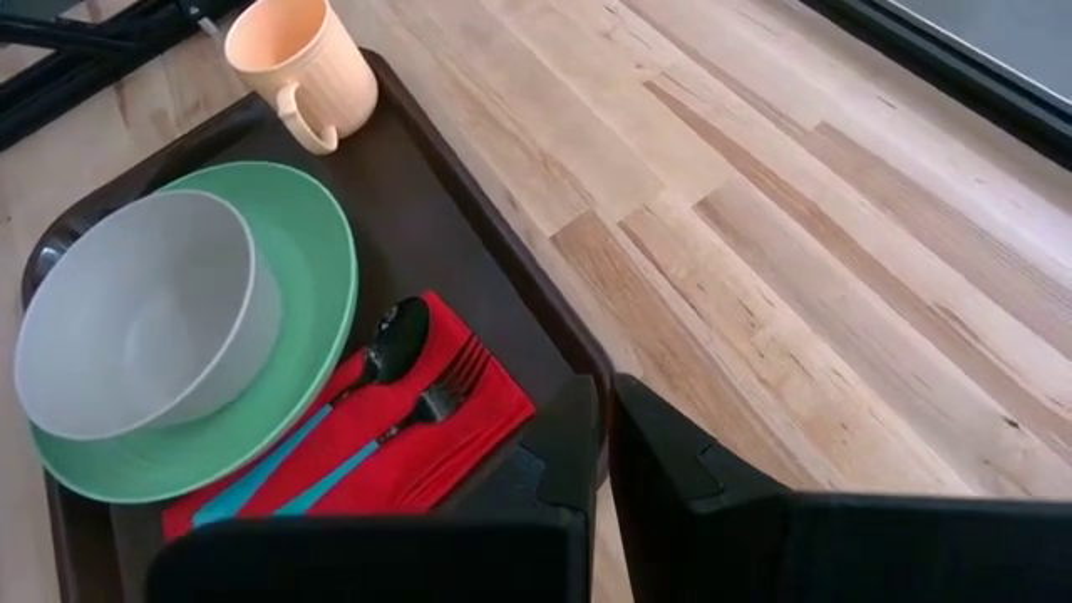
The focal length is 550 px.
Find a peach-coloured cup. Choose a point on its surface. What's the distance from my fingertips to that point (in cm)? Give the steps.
Where the fingertips would meet: pixel (599, 394), depth ≈ 10.9 cm
Peach-coloured cup: pixel (307, 47), depth ≈ 37.9 cm
Forward = object depth - fingertip depth = 37.9 - 10.9 = 27.0 cm
Right of the fingertips ≈ -17.9 cm
Down from the fingertips ≈ -19.8 cm
Straight-line distance = sqrt(forward^2 + right^2 + down^2) = sqrt(27.0^2 + (-17.9)^2 + (-19.8)^2) = 38.0 cm
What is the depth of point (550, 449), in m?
0.072
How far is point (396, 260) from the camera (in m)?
0.399
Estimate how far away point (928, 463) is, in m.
0.278
